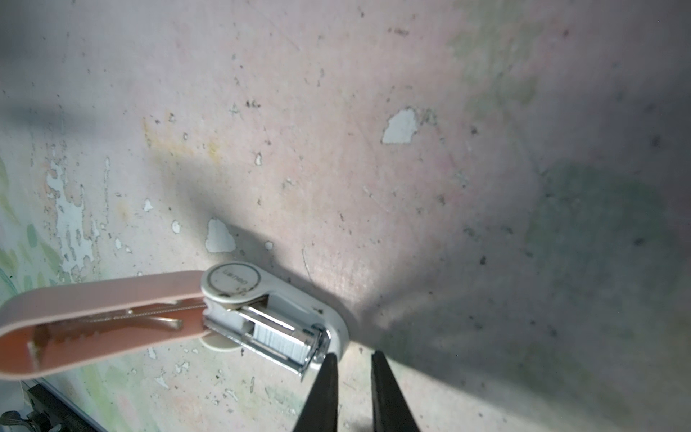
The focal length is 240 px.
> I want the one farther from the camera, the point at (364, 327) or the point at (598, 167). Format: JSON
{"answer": "point at (364, 327)"}
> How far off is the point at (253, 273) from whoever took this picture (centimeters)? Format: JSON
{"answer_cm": 11.0}
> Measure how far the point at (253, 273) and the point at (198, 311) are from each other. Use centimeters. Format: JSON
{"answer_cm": 2.5}
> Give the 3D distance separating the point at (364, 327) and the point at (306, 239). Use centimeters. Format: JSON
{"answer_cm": 4.2}
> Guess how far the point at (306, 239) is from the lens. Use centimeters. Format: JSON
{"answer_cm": 10.4}
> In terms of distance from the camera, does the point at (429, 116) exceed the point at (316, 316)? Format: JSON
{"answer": false}
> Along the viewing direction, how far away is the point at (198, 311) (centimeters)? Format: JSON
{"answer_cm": 10.0}
